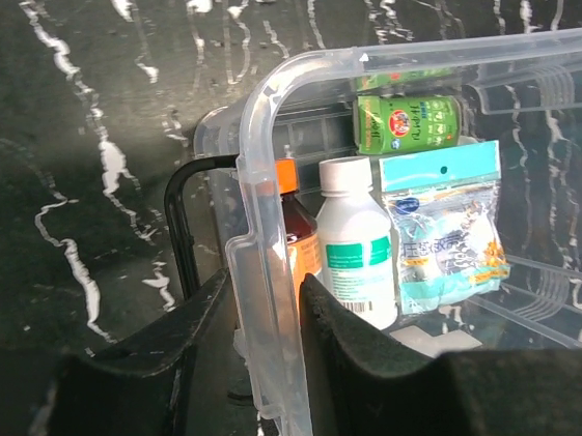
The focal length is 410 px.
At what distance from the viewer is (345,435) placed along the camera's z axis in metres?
0.063

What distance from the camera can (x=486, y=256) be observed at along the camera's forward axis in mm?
268

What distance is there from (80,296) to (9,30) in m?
0.136

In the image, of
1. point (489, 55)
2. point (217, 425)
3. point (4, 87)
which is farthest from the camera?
point (4, 87)

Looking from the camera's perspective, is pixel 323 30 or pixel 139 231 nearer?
pixel 139 231

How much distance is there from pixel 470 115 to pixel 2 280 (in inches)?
12.30

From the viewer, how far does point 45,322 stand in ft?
0.688

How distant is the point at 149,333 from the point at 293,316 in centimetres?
5.4

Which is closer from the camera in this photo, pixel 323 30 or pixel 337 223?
pixel 337 223

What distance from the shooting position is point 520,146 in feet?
1.044

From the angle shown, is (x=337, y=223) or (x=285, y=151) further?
(x=285, y=151)

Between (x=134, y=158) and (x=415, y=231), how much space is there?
166mm

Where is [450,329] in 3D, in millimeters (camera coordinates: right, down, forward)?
(116, 82, 299)

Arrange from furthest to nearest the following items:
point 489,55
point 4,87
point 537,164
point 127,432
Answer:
point 537,164 > point 4,87 > point 489,55 > point 127,432

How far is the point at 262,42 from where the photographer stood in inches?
9.11

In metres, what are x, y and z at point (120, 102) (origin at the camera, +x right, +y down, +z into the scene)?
(-0.089, -0.061, 0.208)

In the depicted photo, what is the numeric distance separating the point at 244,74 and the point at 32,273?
0.157 m

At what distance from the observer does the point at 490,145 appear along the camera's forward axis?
254 millimetres

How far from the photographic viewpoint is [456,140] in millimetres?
257

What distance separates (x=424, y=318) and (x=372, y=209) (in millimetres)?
121

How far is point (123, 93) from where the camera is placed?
20.8 cm

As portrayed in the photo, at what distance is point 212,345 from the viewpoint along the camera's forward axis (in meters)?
0.095

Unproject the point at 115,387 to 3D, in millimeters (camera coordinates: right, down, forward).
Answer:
(-20, 19, 44)
